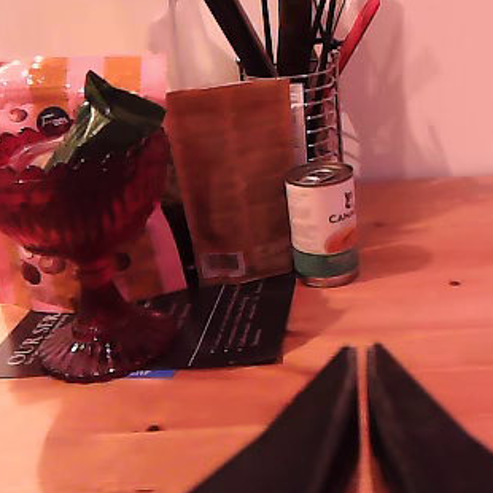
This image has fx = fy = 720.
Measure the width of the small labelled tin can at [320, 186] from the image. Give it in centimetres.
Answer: 5.0 centimetres
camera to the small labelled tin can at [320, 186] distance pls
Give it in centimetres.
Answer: 52.5 centimetres
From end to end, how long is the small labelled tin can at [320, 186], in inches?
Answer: 3.8 inches
